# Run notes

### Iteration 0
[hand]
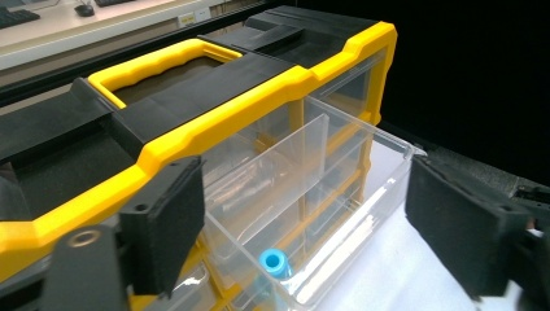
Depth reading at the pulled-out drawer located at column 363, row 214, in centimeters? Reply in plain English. The camera is 13.5 cm from the pulled-out drawer located at column 363, row 214.
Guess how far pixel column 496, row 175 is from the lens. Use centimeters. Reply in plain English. 127.9 cm.

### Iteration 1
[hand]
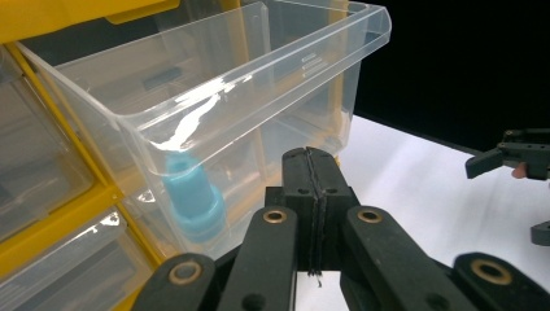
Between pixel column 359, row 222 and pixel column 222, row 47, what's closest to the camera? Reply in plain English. Pixel column 359, row 222 is closest.
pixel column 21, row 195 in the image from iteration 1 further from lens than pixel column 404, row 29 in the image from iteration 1 No.
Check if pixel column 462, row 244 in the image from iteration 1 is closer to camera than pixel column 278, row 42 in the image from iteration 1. No.
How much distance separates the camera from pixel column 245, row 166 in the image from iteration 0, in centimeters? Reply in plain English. 17.6 cm or so.
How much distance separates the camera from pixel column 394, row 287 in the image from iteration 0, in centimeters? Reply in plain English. Maybe 39.0 cm.
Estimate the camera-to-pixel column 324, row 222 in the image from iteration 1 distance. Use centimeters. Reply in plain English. Close to 8.2 cm.
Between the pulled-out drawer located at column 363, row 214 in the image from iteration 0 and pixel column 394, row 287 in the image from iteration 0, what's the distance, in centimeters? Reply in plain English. roughly 32.3 cm
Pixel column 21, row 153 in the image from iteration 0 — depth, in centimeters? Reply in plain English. The camera is 15.7 cm from pixel column 21, row 153 in the image from iteration 0.
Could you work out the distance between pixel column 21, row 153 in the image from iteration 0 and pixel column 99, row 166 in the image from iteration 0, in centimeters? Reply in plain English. Roughly 4.6 cm in a straight line.
